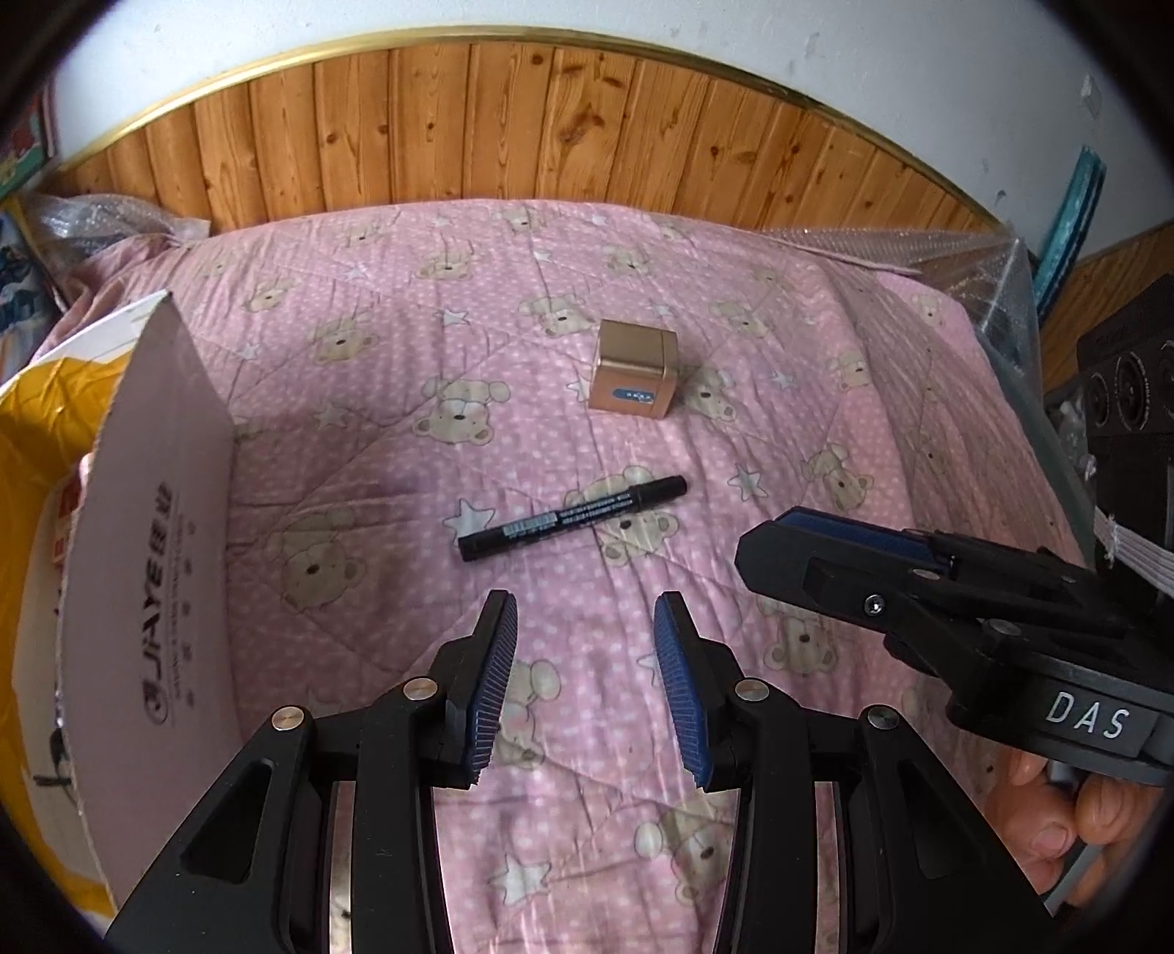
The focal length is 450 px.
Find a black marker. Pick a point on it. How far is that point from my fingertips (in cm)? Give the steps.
Where the fingertips would meet: pixel (577, 597), depth ≈ 13.1 cm
Black marker: pixel (491, 541), depth ≈ 23.6 cm
Ahead = object depth - fingertip depth = 23.6 - 13.1 = 10.5 cm
Right of the fingertips ≈ -4.7 cm
Down from the fingertips ≈ -0.2 cm
Straight-line distance = sqrt(ahead^2 + right^2 + down^2) = sqrt(10.5^2 + (-4.7)^2 + (-0.2)^2) = 11.5 cm
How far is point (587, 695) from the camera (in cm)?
20.0
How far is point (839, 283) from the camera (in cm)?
50.2
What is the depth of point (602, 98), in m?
0.438
